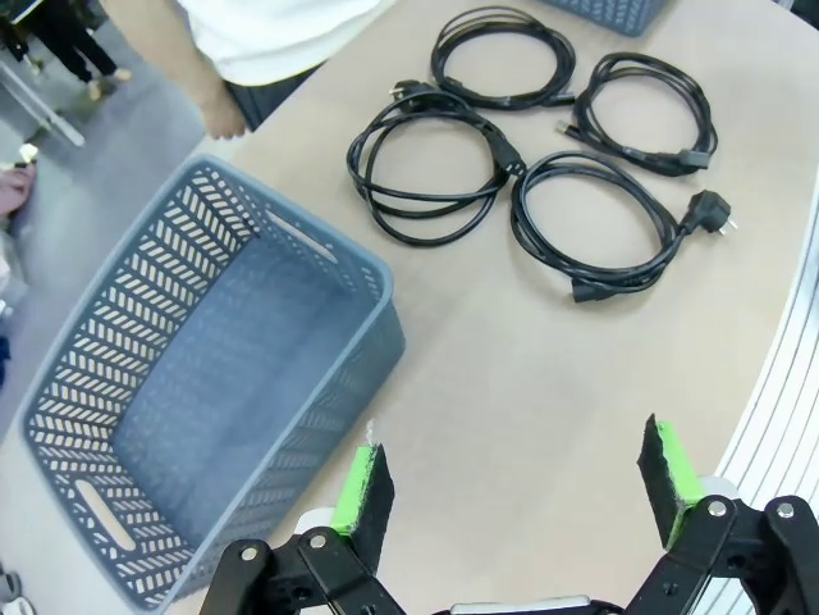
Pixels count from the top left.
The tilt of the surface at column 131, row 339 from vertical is 4°.
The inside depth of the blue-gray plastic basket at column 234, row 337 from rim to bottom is 11.8 cm.
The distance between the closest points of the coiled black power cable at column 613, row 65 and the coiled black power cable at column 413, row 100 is 6.6 cm.
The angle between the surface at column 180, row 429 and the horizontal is 1°.
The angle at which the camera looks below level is 69°.
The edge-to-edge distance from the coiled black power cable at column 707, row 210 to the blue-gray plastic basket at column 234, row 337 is 12.3 cm.
